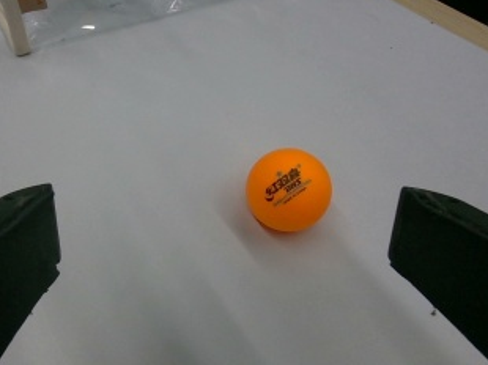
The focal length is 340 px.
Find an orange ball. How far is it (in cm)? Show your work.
Location: (288, 183)
Endpoints: (258, 161), (317, 220)
Size in the image = sqrt((317 - 258)^2 + (220 - 161)^2) = 83 px
True size: about 3.8 cm
Depth = focal length * true size / size in the image = 340 * 3.8 / 83 = 15.6 cm
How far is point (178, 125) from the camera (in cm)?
21.2
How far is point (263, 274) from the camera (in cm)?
15.9
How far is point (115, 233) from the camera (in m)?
0.166
